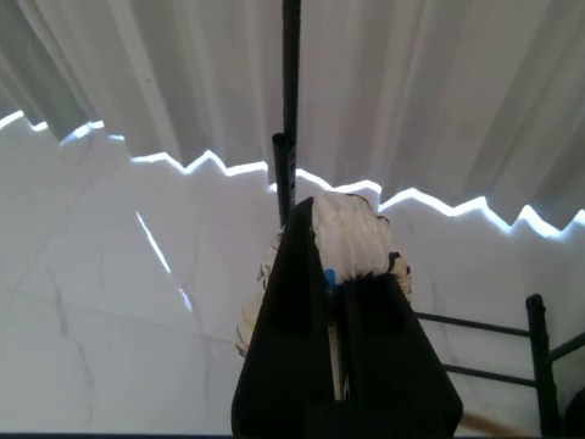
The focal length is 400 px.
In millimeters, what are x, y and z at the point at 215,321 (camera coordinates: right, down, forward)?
(-237, 311, 1209)

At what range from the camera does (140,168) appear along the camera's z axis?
1.514 meters

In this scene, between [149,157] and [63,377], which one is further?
[149,157]

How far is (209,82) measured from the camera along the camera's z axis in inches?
48.04

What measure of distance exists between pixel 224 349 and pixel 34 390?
53.2 centimetres

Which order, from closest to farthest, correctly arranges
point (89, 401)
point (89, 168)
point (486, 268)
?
point (89, 401)
point (486, 268)
point (89, 168)

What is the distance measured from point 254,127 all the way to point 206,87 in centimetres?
20.4

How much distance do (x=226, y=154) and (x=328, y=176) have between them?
15.08 inches

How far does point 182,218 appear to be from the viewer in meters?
1.402

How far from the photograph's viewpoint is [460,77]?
3.497 ft

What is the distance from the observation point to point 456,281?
1285mm

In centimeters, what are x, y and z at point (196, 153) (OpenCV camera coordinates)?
(-36.3, -25.1, 150.0)

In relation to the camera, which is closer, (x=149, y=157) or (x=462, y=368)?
(x=462, y=368)

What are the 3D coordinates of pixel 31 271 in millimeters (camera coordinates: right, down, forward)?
(-859, 170, 1283)

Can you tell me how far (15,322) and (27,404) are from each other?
259 mm

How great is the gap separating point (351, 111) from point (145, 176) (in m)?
0.806

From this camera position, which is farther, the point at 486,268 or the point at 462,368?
the point at 486,268

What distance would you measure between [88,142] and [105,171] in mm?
183

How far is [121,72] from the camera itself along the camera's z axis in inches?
49.65

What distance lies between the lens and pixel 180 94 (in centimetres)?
129.5

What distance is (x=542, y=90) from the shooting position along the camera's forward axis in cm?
104.6

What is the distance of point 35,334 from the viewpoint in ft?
3.839

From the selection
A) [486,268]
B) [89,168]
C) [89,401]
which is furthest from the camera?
[89,168]
